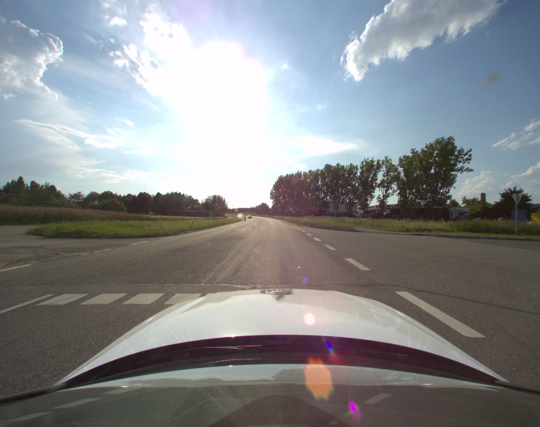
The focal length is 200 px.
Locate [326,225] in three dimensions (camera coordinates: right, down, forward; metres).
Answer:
(5.55, 1.41, 21.14)

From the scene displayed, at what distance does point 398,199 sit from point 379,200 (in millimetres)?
7776

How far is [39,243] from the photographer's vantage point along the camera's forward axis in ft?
36.4

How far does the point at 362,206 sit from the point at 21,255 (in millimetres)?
62817

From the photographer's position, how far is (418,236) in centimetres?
1380

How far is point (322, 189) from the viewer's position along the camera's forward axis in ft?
247

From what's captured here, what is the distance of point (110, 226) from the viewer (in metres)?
16.4

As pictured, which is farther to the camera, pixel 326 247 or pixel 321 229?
pixel 321 229

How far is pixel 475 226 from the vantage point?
1629cm

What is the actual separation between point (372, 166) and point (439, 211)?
21.4 m

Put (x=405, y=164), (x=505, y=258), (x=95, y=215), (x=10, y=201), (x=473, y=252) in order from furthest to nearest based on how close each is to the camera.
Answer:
(x=10, y=201)
(x=405, y=164)
(x=95, y=215)
(x=473, y=252)
(x=505, y=258)

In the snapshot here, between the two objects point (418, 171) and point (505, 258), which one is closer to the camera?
point (505, 258)

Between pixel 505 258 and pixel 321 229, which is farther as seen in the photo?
pixel 321 229

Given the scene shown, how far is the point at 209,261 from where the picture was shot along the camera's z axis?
6750 millimetres

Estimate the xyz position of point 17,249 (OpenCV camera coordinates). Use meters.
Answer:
(-11.57, 1.67, 9.12)

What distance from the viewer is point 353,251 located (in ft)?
27.2

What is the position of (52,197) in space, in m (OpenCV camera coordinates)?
(-64.83, -4.27, 59.12)

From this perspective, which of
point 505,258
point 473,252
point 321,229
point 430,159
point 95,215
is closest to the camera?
point 505,258

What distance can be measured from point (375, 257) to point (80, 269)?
9296 mm

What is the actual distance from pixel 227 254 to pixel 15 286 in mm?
5250

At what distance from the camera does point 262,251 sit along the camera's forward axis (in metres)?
8.42

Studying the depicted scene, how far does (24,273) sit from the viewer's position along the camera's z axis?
569 cm

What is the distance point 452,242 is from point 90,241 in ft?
67.8
